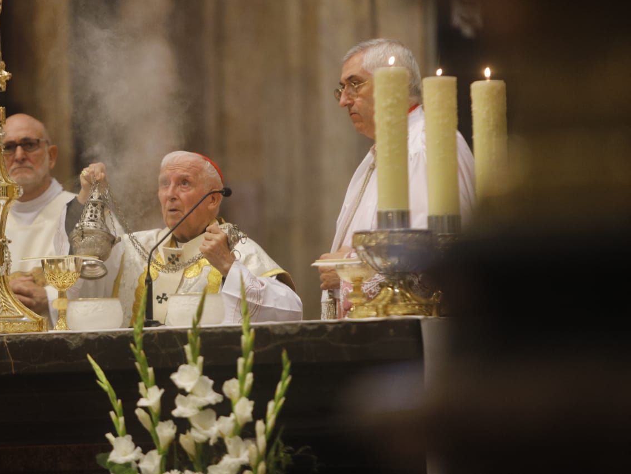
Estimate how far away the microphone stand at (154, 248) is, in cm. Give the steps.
Opposite edges: (223, 186), (144, 326)
True span ≈ 39.1 cm
Apparent span = sqrt((223 - 144)^2 + (326 - 186)^2) = 161 px
Focal length ≈ 2320 px
Depth = focal length * true span / apparent span = 2320 * 39.1 / 161 = 563.4 cm
